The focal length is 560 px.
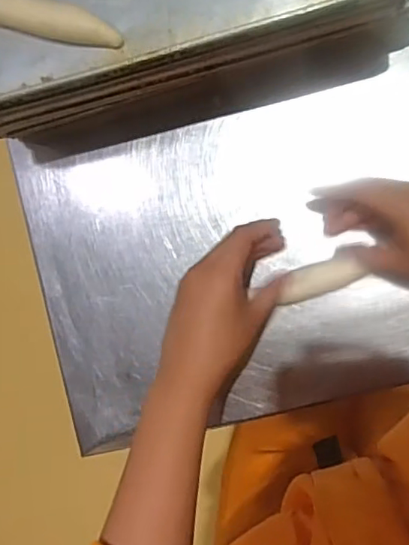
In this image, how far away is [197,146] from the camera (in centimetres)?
51.5

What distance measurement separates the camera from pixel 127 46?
0.436 m

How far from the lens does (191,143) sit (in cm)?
51.6

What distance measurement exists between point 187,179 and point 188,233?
51 mm

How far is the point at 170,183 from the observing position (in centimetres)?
52.2

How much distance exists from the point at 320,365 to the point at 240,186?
176 mm

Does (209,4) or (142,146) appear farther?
(142,146)

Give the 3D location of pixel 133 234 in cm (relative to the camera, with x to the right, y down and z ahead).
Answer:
(-6.7, -3.7, 53.2)

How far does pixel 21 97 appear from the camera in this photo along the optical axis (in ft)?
1.410

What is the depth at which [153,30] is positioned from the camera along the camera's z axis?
43.1 centimetres

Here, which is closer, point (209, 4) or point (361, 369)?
point (209, 4)

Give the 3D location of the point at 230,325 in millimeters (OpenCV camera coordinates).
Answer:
(20, 39, 423)

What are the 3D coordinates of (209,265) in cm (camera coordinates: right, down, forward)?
(0.4, -0.6, 43.2)

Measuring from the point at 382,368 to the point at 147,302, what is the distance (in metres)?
0.219

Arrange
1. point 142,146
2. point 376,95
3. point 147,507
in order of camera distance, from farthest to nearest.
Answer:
point 142,146, point 376,95, point 147,507

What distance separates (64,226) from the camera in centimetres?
54.8

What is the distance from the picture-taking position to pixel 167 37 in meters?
0.428

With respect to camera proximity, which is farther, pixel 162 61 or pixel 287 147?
pixel 287 147

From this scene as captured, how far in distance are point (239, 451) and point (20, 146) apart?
1.380 feet

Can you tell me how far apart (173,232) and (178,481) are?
219 millimetres

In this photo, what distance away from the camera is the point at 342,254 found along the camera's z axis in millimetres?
465

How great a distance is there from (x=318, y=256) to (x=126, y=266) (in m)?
0.179

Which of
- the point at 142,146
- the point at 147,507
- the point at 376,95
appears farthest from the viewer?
the point at 142,146
